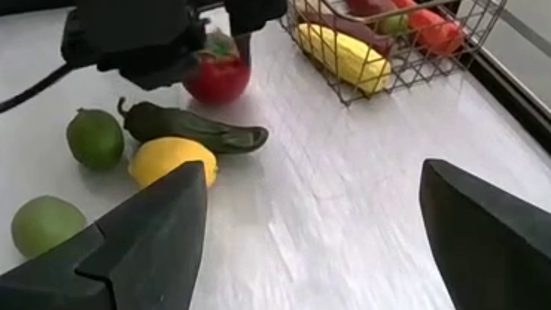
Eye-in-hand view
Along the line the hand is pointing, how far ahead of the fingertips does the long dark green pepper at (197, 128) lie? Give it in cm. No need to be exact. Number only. 29
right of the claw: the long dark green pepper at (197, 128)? no
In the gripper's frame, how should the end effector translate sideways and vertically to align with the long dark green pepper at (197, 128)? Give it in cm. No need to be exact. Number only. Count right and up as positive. (-8, -11)
